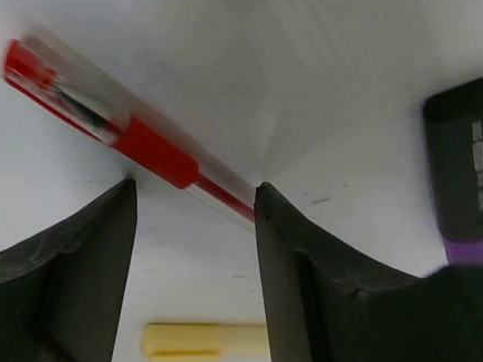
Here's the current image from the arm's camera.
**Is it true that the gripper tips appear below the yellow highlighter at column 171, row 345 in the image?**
No.

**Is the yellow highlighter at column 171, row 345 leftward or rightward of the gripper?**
Going by the photo, left.

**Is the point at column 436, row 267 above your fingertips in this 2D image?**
No.

